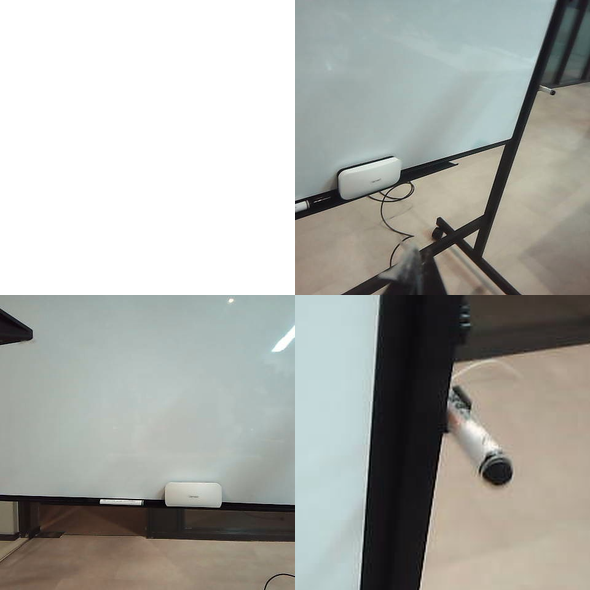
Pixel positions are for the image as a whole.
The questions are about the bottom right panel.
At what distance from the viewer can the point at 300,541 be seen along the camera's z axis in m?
0.35

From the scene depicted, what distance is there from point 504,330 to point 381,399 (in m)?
1.99

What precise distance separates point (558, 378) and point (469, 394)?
372mm

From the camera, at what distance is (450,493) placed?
1.66 meters

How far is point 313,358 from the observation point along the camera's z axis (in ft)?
0.95

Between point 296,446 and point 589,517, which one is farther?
point 589,517

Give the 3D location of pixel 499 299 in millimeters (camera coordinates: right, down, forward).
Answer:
(193, -492, 2159)

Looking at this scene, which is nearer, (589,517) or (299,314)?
(299,314)

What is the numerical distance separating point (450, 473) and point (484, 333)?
688mm

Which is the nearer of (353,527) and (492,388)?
(353,527)

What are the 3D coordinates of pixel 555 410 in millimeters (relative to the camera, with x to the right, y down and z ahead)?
(377, -107, 2096)

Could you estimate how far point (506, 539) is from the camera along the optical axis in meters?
1.54

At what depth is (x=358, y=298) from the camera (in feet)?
0.93

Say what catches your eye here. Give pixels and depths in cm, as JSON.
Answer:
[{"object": "dark post", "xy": [411, 412], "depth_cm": 31.6}, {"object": "marker pen", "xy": [478, 447], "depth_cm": 30.5}]

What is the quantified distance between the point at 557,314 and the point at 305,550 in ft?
6.85

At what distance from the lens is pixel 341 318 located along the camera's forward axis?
0.937ft

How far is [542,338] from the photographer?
234.4cm

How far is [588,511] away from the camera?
167.8 centimetres
